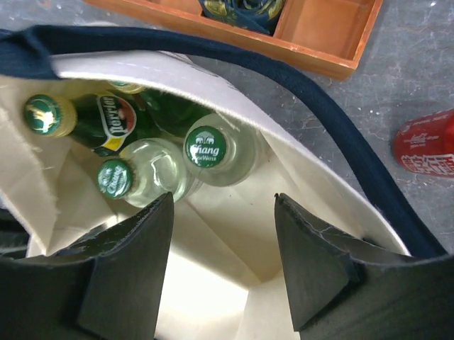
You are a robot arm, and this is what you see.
If the two objects switched spots, which would shift right in the camera's view, the green Perrier bottle at (104, 120) or the Chang bottle at (223, 151)?

The green Perrier bottle.

If someone blew on the navy handle from the side facing the middle of the photo, which way would it drift in the image, right or left?

Left.

If this image loads line by line from the bottom up, which of the navy handle or the Chang bottle at (223, 151) appears on screen first?

The Chang bottle.

If this photo were printed on thin paper and viewed from the printed side, on which side would the navy handle be: right or left?

Left.

Which vertical edge of the picture, right or left, is nearest to the green Perrier bottle at (104, 120)?

Left.

Suppose a depth sensor read the green Perrier bottle at (104, 120) as exactly as far away as the navy handle, and the reading for the navy handle was accurate. Was the reading for the green Perrier bottle at (104, 120) too low or too high?

Too low.

